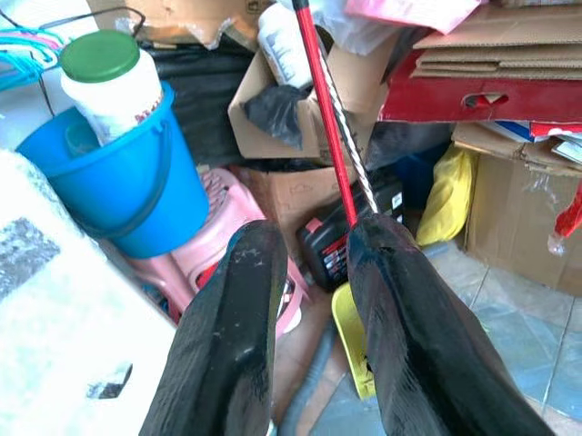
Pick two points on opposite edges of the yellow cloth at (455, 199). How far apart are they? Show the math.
Physical size: about 9.6 cm
Opposite edges: (430, 193), (470, 204)
Apparent size = sqrt((470 - 430)^2 + (204 - 193)^2) = 41 px
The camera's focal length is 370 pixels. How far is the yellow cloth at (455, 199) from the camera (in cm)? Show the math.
Distance = focal length * physical size / apparent size = 370 * 9.6 / 41 = 86.6 cm
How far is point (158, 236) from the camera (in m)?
0.664
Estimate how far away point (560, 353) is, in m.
0.805
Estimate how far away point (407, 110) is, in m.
0.575
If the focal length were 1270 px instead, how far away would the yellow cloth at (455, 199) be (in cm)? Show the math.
Distance = focal length * physical size / apparent size = 1270 * 9.6 / 41 = 297.4 cm
